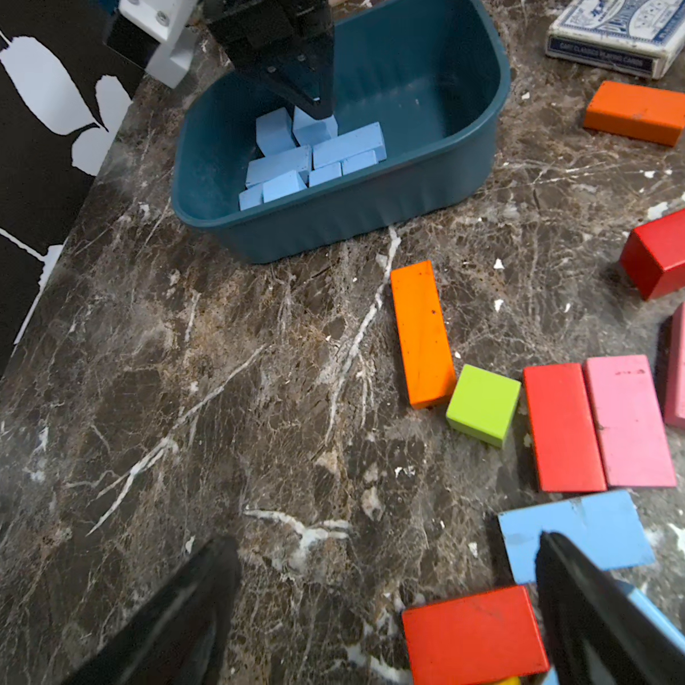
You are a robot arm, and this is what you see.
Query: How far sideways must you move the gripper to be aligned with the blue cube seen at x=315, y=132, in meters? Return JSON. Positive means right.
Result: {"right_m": -0.054}
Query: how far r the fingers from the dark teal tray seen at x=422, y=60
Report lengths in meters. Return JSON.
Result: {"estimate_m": 0.358}
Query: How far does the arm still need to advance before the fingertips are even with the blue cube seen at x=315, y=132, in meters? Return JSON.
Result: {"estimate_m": 0.300}
